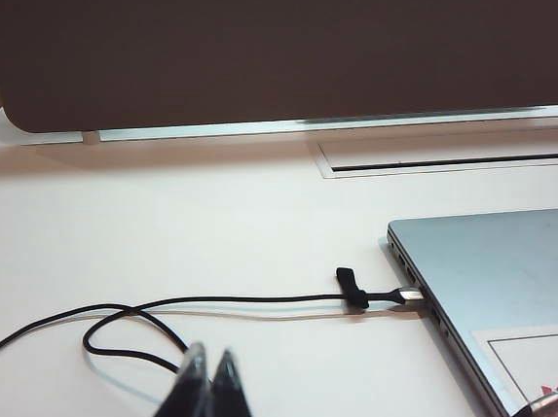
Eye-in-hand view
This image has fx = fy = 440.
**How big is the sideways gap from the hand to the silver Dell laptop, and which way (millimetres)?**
Right 177 millimeters

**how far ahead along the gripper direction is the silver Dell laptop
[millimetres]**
197 millimeters

